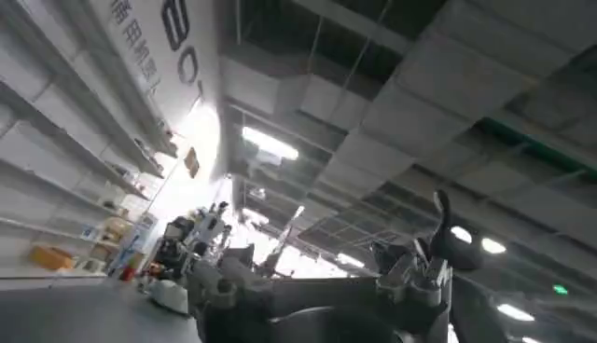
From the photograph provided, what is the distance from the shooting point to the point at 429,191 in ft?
13.47
